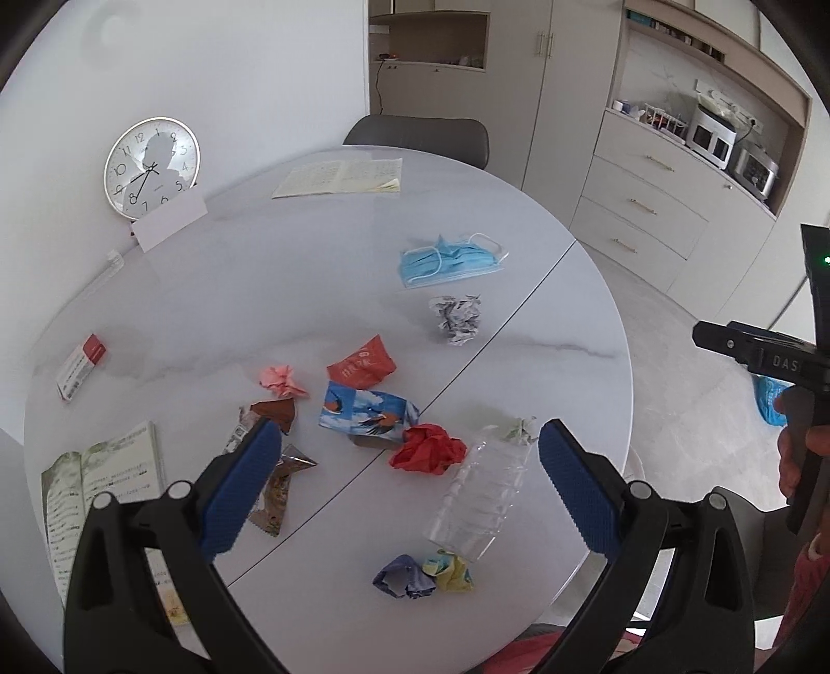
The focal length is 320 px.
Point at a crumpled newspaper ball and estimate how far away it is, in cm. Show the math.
Position in the image: (456, 319)
Edges: (454, 297), (455, 345)
Size in the image = √((455 − 454)² + (345 − 297)²) = 48 px
True size ≈ 5.9 cm
Distance = focal length × true size ÷ size in the image = 320 × 5.9 ÷ 48 = 39.3 cm
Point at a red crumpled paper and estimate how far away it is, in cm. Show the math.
Position in the image: (428, 449)
Edges: (403, 440), (451, 465)
Size in the image = √((451 − 403)² + (465 − 440)²) = 54 px
True size ≈ 5.0 cm
Distance = focal length × true size ÷ size in the image = 320 × 5.0 ÷ 54 = 29.6 cm
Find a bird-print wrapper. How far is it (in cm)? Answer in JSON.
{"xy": [368, 412], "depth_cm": 30.6}
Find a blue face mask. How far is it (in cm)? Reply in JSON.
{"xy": [448, 262], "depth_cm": 46.7}
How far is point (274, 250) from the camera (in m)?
0.520
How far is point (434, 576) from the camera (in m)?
0.221
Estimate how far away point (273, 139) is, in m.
0.723
